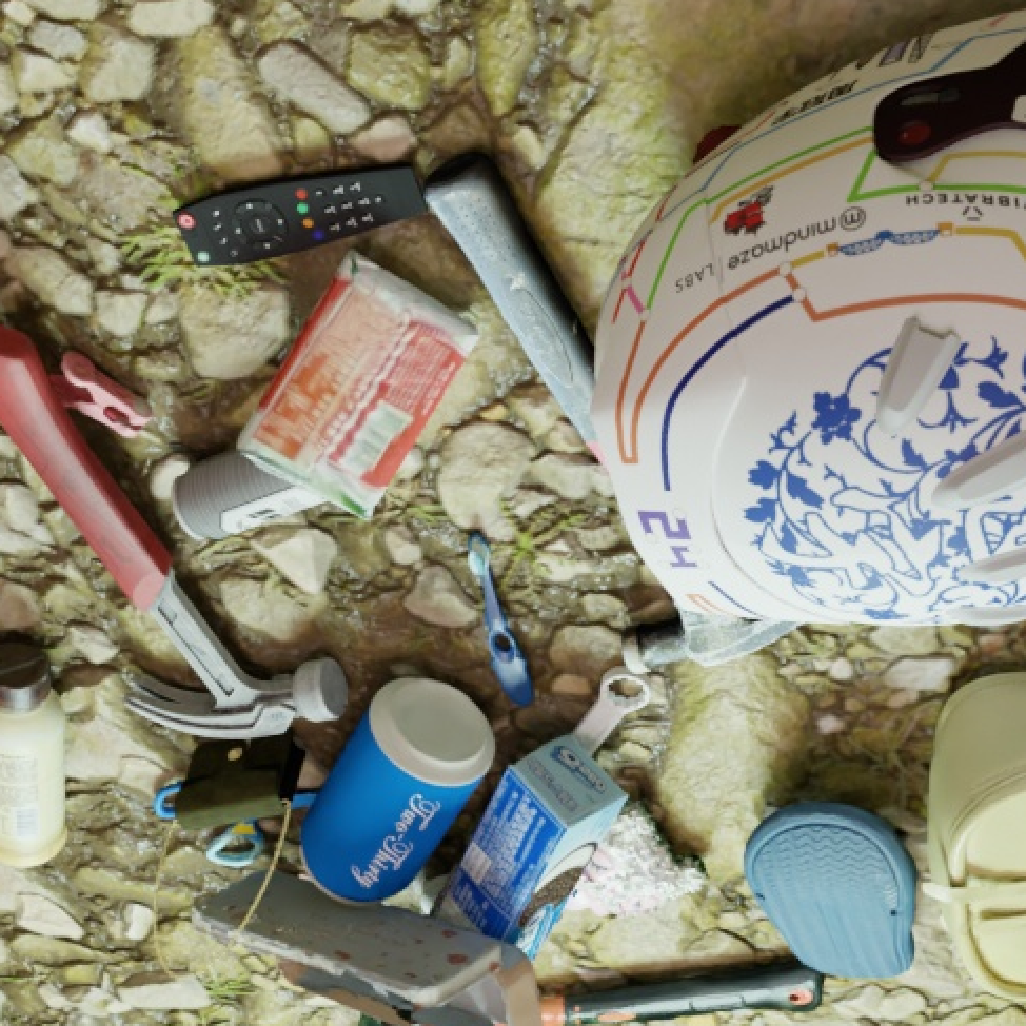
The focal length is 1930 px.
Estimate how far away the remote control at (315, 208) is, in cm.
93.7
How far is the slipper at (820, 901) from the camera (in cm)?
119.4
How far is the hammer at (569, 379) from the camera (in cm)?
98.6
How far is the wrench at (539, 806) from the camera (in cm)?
121.2
